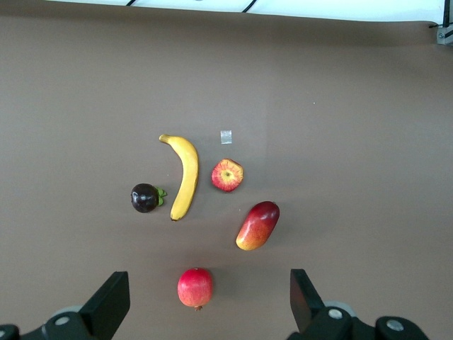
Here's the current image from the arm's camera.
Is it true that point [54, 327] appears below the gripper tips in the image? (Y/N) Y
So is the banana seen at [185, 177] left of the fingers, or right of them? Left
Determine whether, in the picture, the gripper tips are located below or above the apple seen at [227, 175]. Below
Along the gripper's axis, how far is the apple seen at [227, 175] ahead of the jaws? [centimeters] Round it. Around 40 cm
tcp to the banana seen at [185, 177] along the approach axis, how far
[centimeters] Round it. Around 43 cm
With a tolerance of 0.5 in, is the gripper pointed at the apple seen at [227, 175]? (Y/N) N
